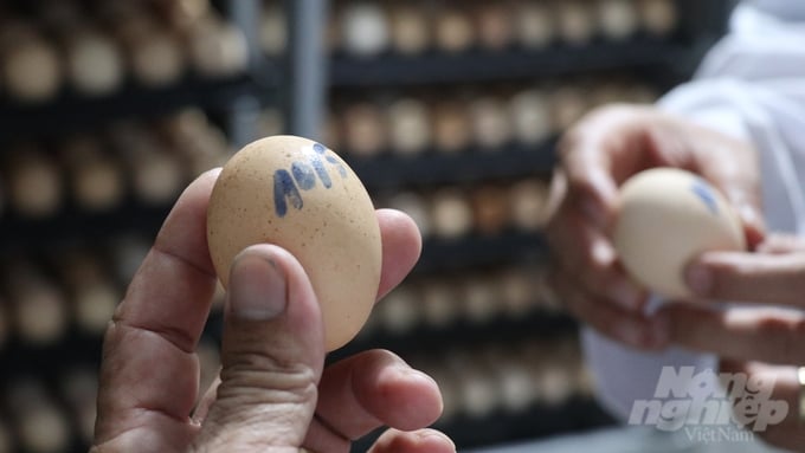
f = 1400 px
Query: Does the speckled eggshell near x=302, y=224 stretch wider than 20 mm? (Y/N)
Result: Y
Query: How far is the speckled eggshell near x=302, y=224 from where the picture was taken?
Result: about 351 mm
